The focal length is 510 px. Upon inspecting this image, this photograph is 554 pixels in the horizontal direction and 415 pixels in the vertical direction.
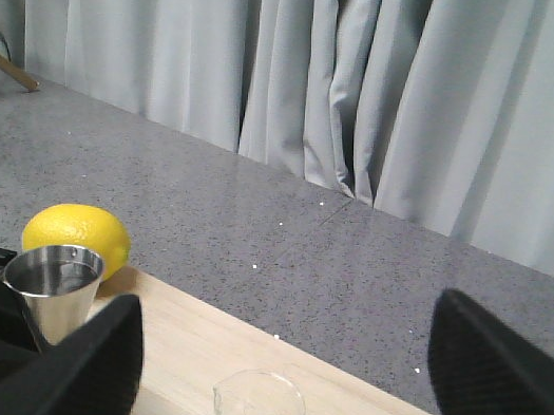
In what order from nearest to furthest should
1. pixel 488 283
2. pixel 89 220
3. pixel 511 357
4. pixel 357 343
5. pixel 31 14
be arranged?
pixel 511 357 < pixel 89 220 < pixel 357 343 < pixel 488 283 < pixel 31 14

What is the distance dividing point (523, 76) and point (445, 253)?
0.223 m

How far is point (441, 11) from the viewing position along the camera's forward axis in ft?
1.840

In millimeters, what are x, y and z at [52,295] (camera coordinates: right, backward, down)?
(-108, -256, 42)

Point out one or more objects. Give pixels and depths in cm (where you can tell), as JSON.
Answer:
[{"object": "yellow lemon", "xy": [75, 240]}, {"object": "jigger", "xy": [54, 287], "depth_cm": 28.2}, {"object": "beaker", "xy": [261, 408]}]

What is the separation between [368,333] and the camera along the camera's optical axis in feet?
1.523

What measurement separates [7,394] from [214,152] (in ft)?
2.337

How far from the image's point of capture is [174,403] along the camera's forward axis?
349 millimetres

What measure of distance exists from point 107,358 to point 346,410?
301 mm

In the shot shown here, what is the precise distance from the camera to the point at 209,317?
0.426 meters

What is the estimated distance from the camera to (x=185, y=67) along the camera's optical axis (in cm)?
81.0

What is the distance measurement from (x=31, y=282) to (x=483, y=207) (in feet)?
1.768

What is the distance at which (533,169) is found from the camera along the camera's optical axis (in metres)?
0.595

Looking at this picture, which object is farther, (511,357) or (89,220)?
(89,220)

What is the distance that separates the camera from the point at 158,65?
838 millimetres

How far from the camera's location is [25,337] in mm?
289

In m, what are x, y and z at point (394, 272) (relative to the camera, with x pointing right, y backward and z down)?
(0.127, -0.559, 0.071)

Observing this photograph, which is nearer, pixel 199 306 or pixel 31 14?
pixel 199 306
